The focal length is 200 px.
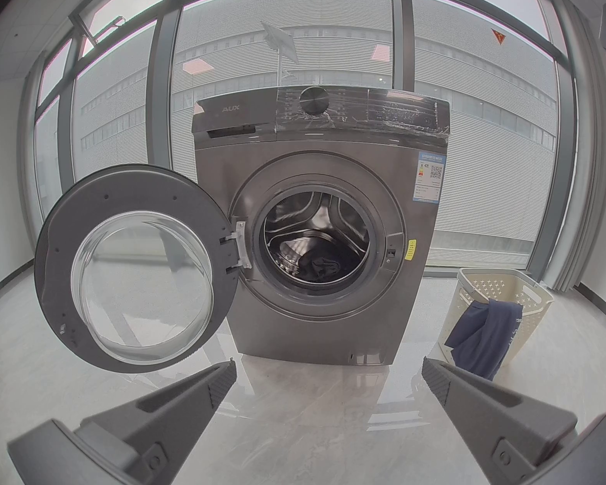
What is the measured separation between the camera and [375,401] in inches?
19.70

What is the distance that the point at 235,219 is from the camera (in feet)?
1.66

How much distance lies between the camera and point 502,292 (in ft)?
2.00

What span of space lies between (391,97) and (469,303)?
63.9 centimetres

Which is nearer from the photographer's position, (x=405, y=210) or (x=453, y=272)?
(x=405, y=210)

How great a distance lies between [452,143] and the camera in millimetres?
983

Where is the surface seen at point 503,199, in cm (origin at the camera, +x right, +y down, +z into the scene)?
(142.0, -35.1, 102.2)

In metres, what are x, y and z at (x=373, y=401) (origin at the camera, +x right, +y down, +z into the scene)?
(0.218, 0.511, 0.503)

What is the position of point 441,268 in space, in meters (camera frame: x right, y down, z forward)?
(0.992, 0.174, 1.238)

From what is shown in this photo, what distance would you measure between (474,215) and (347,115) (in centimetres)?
132.2

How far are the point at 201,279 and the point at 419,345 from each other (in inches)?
33.24

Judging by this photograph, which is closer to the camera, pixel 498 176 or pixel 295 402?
pixel 295 402

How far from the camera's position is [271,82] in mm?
1001

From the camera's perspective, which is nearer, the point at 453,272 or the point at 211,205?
the point at 211,205

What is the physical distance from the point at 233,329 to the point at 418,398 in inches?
26.83

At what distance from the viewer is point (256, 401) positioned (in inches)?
20.73

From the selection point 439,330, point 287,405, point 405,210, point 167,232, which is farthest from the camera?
point 439,330

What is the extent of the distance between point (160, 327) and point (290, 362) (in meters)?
0.48

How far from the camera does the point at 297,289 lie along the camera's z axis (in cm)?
57.4

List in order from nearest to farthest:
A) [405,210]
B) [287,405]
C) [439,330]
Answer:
[405,210], [287,405], [439,330]

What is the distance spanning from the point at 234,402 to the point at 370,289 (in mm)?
570

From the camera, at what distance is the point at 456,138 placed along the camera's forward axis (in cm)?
96.6

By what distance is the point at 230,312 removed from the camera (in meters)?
0.62
